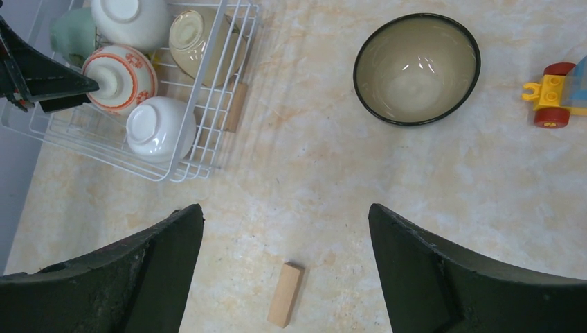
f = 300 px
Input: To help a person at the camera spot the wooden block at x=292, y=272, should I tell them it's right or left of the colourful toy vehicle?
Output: Left
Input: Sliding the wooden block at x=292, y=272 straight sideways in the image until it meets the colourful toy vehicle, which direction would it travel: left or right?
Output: Right
